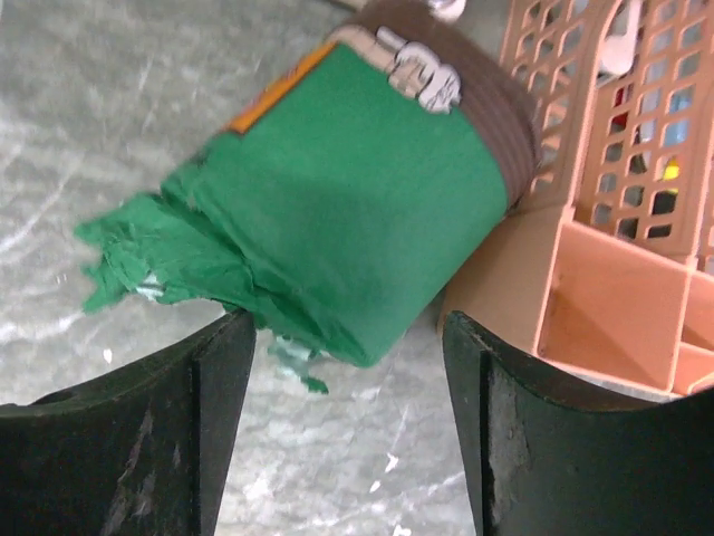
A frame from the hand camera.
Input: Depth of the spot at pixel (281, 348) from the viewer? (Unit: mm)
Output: About 238 millimetres.
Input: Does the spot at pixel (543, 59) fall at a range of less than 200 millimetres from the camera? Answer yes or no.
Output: no
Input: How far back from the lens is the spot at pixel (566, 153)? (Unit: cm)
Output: Maybe 20.0 centimetres.
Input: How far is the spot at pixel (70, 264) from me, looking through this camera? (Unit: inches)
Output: 8.2 inches.
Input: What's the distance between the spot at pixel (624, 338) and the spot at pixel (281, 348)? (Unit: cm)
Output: Roughly 18.4 centimetres in a straight line.
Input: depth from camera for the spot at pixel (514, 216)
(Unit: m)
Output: 0.224 metres from the camera.
